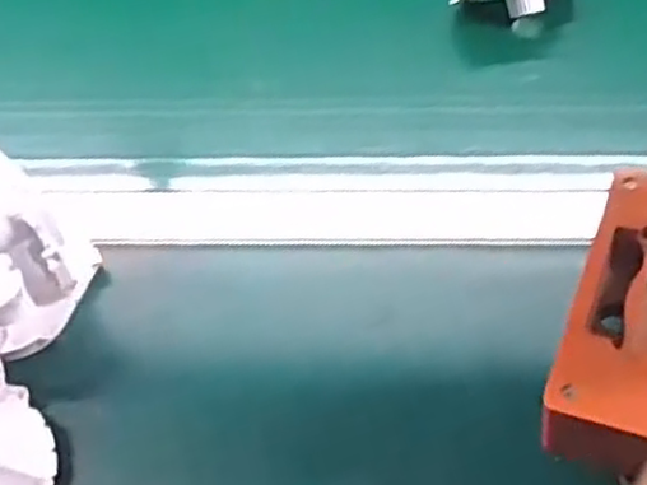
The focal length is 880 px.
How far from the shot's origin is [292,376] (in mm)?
501

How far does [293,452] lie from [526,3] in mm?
380

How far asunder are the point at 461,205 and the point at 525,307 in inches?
4.05

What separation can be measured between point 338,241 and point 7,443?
21.5cm

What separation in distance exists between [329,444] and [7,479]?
158 millimetres

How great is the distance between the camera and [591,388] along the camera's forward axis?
0.386m

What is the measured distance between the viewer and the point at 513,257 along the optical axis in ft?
1.641

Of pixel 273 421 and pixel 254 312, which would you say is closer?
pixel 273 421

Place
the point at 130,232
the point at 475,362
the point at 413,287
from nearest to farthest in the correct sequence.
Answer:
the point at 475,362 → the point at 413,287 → the point at 130,232

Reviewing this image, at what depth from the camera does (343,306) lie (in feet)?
1.715

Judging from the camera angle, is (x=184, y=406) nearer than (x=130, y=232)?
Yes

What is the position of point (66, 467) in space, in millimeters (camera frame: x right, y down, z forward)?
(-130, 114, 478)

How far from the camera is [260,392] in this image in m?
0.498

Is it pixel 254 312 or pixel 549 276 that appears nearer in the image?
pixel 549 276

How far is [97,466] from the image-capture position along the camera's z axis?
0.479m

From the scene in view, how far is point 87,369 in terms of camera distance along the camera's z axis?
52.2cm

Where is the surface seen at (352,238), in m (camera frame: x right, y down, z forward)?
(0.019, -0.003, 0.561)

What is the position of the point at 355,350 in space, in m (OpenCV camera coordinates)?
(0.019, 0.060, 0.499)

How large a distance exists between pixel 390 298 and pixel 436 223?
64 mm

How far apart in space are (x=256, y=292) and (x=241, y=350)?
42 mm

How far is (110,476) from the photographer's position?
475 millimetres

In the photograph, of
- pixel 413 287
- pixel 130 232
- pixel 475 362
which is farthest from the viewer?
pixel 130 232

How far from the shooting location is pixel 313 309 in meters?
0.528
